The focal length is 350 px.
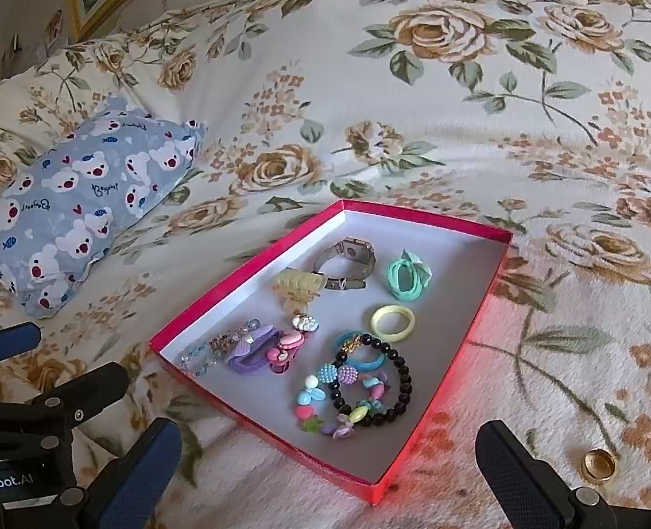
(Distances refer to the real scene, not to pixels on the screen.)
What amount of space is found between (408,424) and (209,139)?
0.730m

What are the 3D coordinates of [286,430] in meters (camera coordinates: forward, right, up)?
(0.205, -0.025, -0.104)

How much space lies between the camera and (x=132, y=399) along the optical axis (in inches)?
10.44

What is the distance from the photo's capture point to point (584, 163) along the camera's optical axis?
44.0 centimetres

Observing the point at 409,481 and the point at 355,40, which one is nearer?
the point at 409,481

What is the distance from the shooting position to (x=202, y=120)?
2.464 feet

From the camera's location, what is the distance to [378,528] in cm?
13.8

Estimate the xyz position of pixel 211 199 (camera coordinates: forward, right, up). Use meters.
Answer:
(0.664, -0.222, 0.133)

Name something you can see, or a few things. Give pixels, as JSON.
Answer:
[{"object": "red tray", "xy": [452, 347]}]

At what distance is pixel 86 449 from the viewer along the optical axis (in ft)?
0.668

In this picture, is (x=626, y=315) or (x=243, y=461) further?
(x=626, y=315)

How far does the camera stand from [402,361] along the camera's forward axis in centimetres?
23.2

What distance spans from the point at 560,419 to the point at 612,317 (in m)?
0.122

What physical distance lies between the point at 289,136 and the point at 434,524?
2.073 ft

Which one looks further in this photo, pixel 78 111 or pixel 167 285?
pixel 78 111

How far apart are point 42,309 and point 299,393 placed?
527 millimetres

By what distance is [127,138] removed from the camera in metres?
0.635

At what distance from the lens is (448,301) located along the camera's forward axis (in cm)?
28.4
